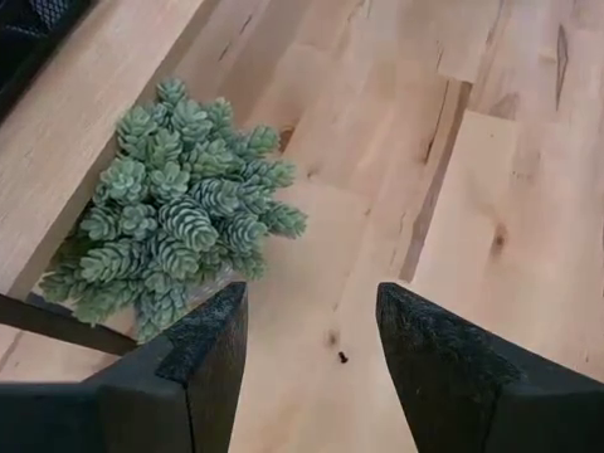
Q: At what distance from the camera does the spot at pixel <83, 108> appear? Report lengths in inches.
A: Approximately 7.6 in.
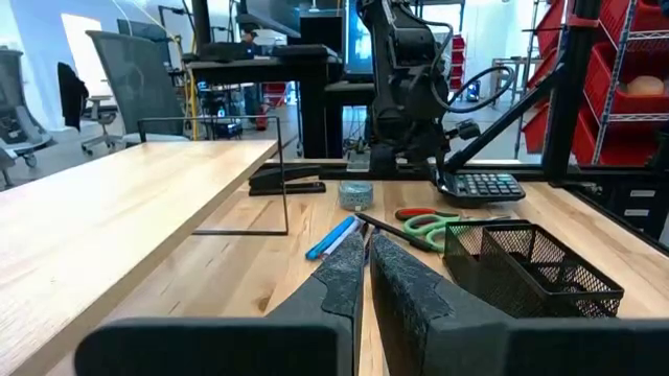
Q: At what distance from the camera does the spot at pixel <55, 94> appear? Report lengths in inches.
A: Approximately 140.6 in.
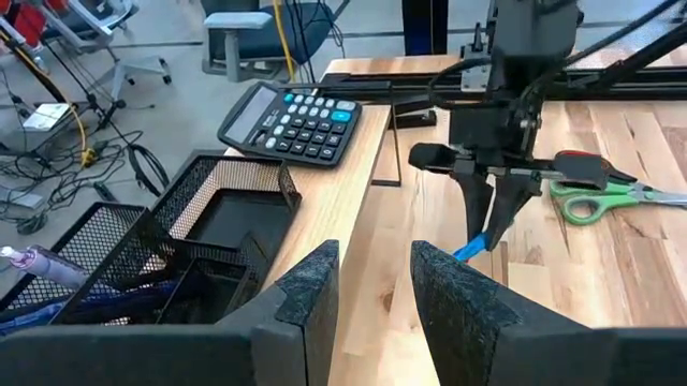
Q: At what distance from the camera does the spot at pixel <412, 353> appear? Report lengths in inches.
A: Approximately 14.9 in.
